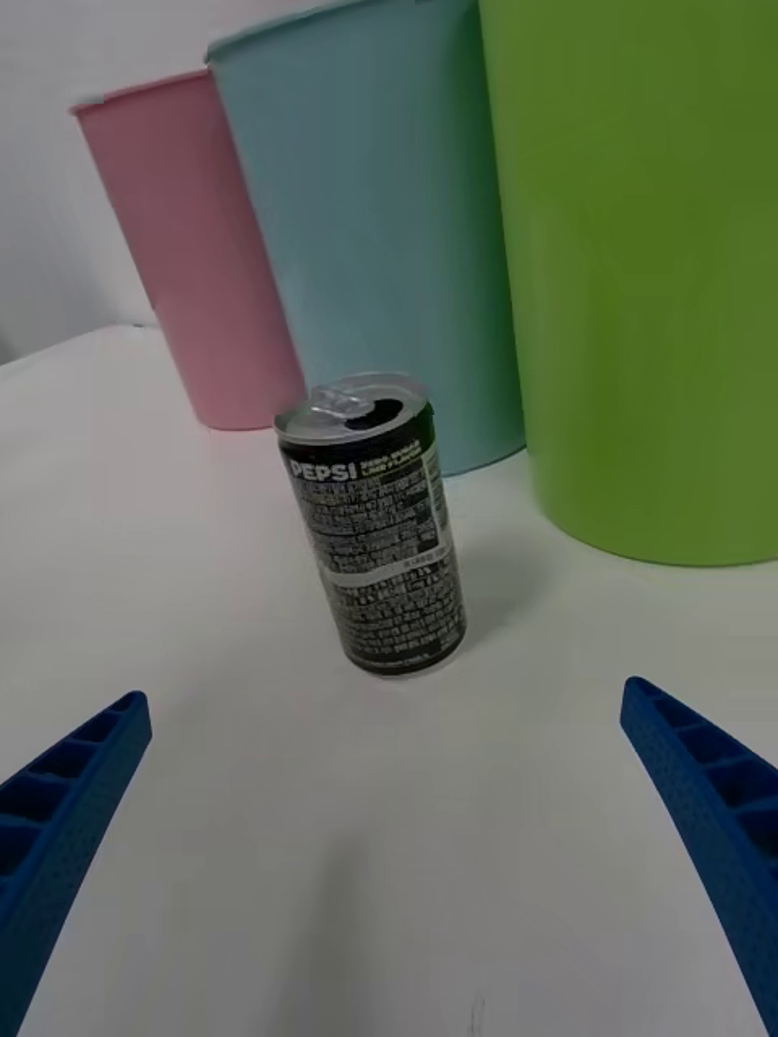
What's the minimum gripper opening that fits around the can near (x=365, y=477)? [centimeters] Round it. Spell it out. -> Five centimetres
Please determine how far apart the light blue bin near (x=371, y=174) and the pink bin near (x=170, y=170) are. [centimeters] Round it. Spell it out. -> Seventeen centimetres
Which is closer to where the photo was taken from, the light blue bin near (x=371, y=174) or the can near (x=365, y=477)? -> The can
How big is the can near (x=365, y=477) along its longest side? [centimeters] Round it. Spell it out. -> Eleven centimetres
